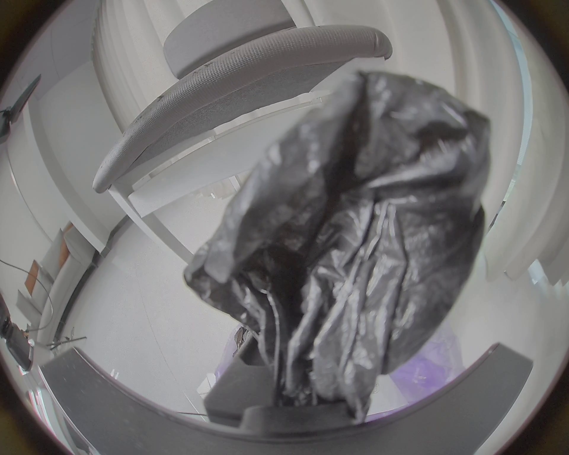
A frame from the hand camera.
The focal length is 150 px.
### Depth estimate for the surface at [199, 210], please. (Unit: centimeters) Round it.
102 centimeters

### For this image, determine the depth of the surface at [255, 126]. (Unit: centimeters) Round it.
10 centimeters

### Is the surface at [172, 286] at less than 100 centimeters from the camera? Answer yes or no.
Yes

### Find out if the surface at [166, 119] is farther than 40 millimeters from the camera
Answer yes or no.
Yes

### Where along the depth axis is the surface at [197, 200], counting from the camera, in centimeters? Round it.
116 centimeters

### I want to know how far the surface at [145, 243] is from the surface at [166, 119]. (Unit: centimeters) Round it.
132 centimeters

